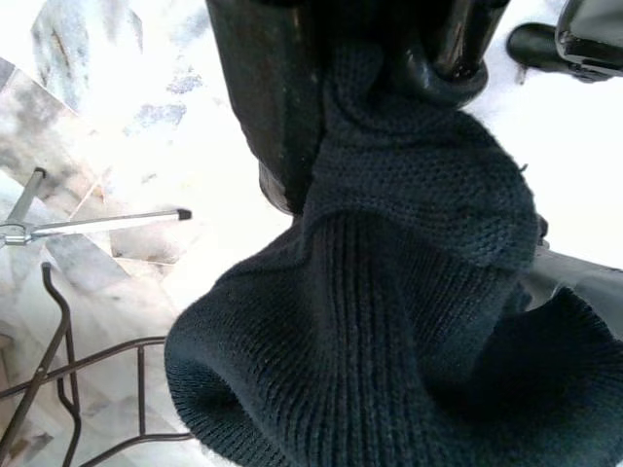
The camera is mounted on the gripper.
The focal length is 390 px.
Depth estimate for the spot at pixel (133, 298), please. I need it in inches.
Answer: 43.2 in
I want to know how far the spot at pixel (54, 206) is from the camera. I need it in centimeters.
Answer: 104.7 cm
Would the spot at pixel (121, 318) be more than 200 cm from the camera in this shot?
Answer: No
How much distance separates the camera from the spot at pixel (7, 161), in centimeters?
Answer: 103.4 cm
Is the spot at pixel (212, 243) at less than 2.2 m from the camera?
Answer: Yes
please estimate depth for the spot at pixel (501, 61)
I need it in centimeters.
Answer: 69.1 cm
